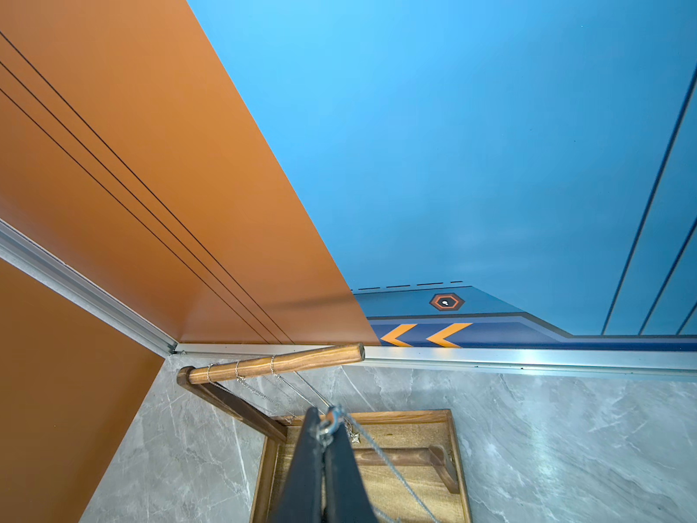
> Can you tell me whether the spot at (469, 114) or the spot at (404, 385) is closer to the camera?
The nearer one is the spot at (469, 114).
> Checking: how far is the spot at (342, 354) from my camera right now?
Depth: 29 centimetres.
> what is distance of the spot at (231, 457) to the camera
It's roughly 53 centimetres from the lens.
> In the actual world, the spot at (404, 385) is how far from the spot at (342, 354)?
approx 26 centimetres
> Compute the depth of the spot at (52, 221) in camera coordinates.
The camera is 47 centimetres from the spot at (52, 221).
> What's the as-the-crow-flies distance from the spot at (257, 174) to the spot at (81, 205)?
That's roughly 33 centimetres.
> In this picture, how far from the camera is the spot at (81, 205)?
Roughly 43 centimetres.
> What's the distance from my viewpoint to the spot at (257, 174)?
I'd say 33 centimetres.
